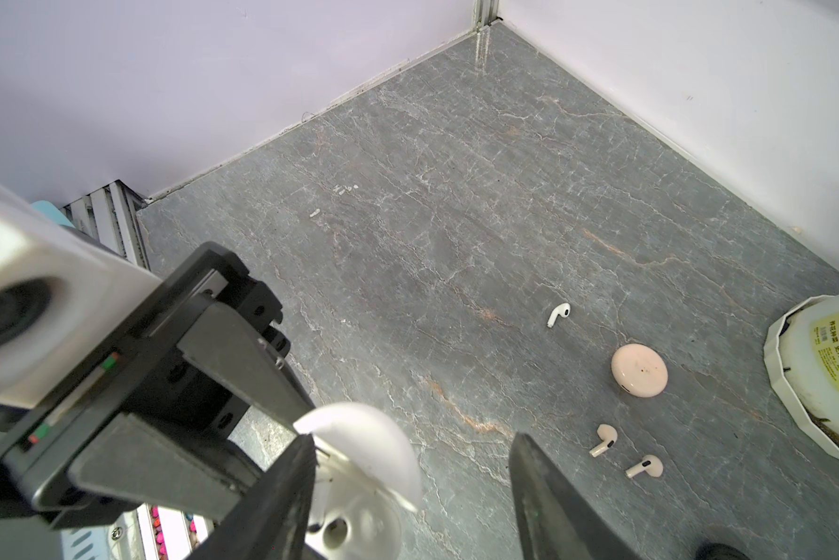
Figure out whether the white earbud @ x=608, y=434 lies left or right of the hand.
right
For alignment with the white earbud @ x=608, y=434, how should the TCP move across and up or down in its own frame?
0.194 meters to the right, 0.183 meters down
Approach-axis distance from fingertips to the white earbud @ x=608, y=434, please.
0.145 meters
